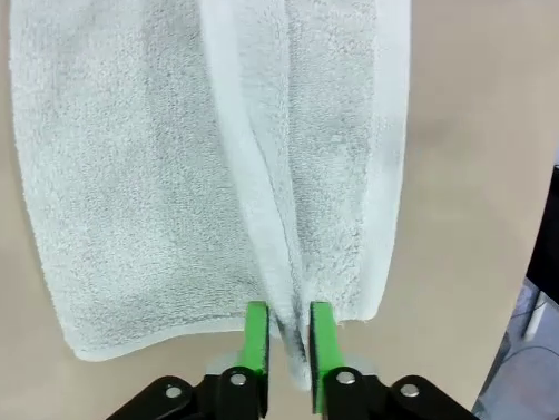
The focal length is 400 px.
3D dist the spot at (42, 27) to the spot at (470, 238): 10 inches
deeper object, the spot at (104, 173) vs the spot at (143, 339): the spot at (143, 339)
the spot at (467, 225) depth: 8 inches
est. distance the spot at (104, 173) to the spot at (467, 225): 8 inches
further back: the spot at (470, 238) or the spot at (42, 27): the spot at (470, 238)
